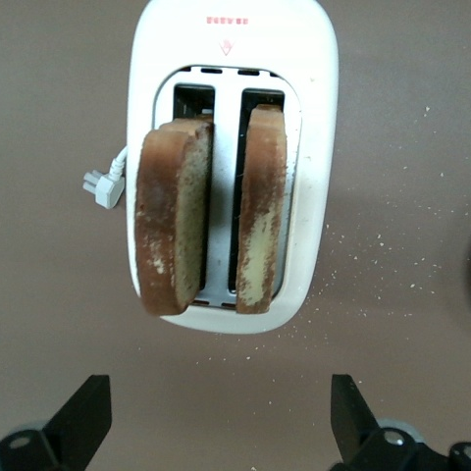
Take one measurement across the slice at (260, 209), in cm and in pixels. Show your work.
Actual size ≈ 1.8 cm
Opposite edges: (240, 208), (280, 211)
Size in pixels = √((280 - 240)² + (211 - 208)²) = 40 px
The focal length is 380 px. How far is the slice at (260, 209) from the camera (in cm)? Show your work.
Depth = focal length × actual size / size in pixels = 380 × 1.8 / 40 = 17.1 cm
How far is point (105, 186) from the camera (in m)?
0.383
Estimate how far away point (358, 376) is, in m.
0.435
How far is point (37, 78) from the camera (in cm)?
39.1
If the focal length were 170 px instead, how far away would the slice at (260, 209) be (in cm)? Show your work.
Depth = focal length × actual size / size in pixels = 170 × 1.8 / 40 = 7.7 cm
